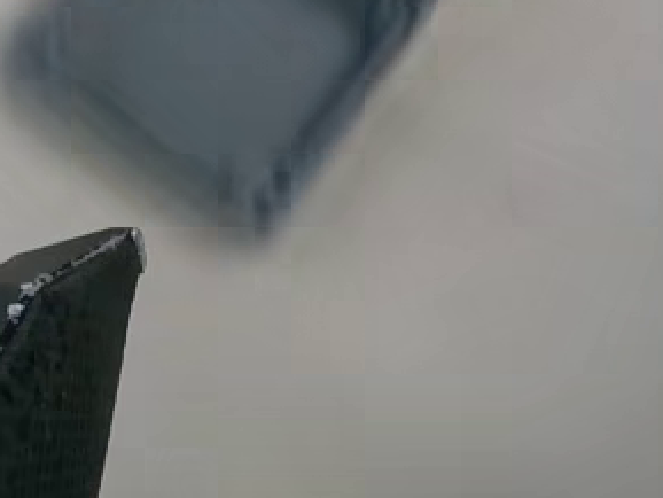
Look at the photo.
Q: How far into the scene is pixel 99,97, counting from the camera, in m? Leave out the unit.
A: 0.201
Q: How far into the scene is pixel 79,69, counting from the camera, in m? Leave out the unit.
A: 0.201
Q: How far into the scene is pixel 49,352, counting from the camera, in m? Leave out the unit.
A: 0.076
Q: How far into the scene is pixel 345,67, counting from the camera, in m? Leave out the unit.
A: 0.216
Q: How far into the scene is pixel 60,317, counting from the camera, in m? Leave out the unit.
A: 0.079
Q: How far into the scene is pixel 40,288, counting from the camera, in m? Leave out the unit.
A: 0.076
